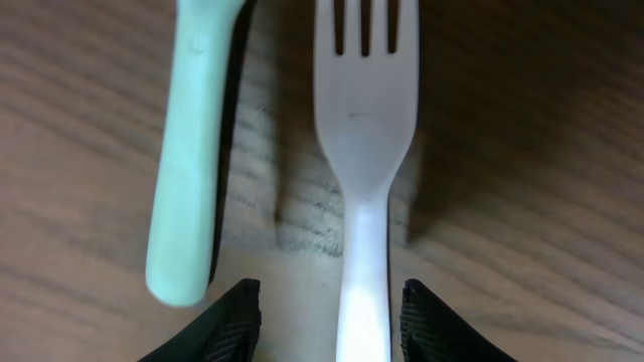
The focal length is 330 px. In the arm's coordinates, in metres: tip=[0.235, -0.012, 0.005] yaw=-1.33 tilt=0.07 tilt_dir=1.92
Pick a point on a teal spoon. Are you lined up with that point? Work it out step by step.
Teal spoon: at (182, 226)
Going straight down, the gripper lands at: (325, 254)
Error right in the picture ≈ -0.045 m
Error up in the picture ≈ 0.013 m
Picture right, in the arm's axes = (cos(yaw), sin(yaw)) = (cos(-1.33), sin(-1.33)) = (0.238, -0.971)
Picture up, in the arm's axes = (-sin(yaw), cos(yaw)) = (0.971, 0.238)
Move = error right × picture right + error up × picture up = -0.045 × (0.238, -0.971) + 0.013 × (0.971, 0.238) = (0.002, 0.047) m
Target = tip + move = (0.235, -0.012) + (0.002, 0.047) = (0.237, 0.035) m
Distance to move = √(0.002² + 0.047²) = 0.047 m
Lined up (within 0.02 m)? 0.047 ≥ 0.02, so no
